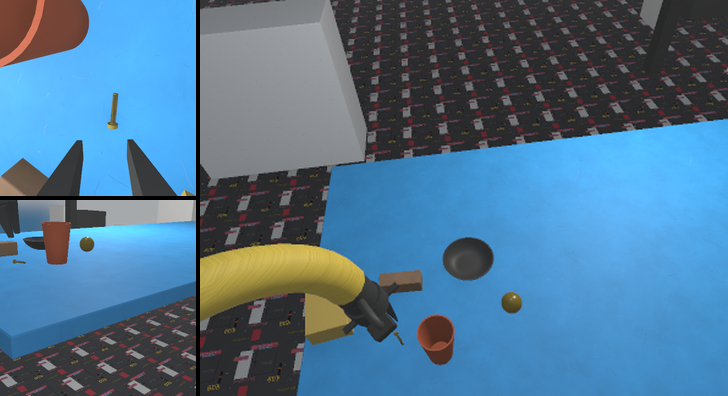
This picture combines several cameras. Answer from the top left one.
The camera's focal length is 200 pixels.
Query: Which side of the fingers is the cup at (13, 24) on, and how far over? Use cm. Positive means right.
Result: -6.6
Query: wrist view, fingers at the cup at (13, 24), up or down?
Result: up
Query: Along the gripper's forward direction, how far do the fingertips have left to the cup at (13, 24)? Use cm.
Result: 5.6
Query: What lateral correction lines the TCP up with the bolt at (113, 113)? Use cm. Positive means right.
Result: +0.8
